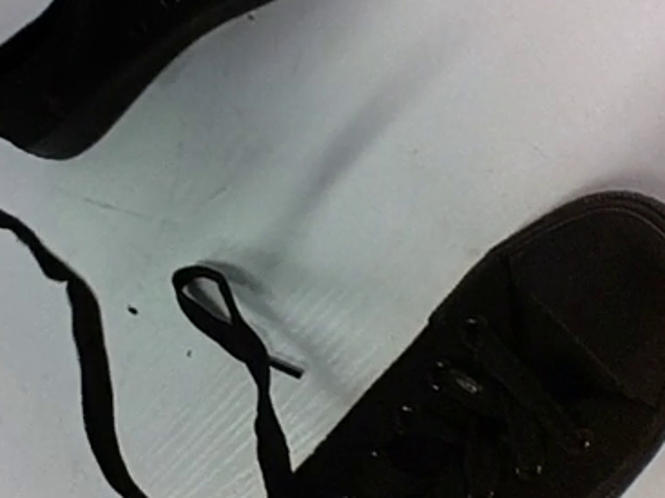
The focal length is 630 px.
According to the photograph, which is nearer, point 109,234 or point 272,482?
point 272,482

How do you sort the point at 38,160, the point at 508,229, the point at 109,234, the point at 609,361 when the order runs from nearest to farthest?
the point at 609,361, the point at 508,229, the point at 109,234, the point at 38,160

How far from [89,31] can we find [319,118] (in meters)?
0.11

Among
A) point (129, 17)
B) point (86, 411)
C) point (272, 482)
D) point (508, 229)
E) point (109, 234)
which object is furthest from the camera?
point (109, 234)

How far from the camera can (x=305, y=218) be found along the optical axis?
25.9cm

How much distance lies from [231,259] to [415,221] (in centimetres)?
8.2

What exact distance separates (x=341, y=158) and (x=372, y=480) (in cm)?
13.3

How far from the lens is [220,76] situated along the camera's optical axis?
0.939ft

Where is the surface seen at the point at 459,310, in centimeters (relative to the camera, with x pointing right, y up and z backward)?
(3.9, -1.9, -19.1)

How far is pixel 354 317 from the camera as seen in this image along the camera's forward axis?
244 mm

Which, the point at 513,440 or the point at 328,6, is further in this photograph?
the point at 328,6

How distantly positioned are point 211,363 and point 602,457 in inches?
6.47

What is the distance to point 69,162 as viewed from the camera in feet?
1.03

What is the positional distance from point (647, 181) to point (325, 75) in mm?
141

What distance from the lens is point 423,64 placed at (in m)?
0.25

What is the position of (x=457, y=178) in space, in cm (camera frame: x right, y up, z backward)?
(4.9, 2.7, -23.8)

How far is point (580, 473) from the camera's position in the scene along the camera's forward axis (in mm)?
172

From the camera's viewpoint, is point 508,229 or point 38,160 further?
point 38,160

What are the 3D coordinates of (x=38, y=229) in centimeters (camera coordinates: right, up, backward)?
(-16.0, 1.0, -31.6)

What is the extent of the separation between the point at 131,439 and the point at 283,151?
0.15 meters

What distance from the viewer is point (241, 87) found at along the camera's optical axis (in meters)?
0.28

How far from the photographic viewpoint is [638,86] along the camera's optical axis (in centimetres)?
21.6

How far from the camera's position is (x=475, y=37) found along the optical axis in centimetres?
24.3
